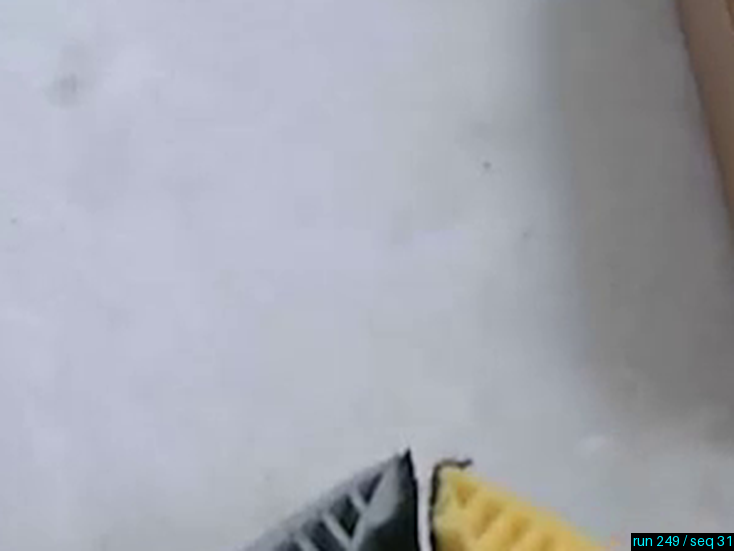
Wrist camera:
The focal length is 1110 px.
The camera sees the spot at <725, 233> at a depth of 8.8 in.
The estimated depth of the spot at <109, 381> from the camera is 9.2 in.
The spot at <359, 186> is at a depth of 9.9 in.
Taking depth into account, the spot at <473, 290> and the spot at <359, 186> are 1.6 in apart.
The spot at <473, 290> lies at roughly 9.0 in from the camera.
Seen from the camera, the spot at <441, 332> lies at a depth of 8.8 in.
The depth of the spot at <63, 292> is 9.8 in.
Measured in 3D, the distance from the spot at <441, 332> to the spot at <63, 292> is 3.3 in.
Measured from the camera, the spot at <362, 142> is 10.2 in away.
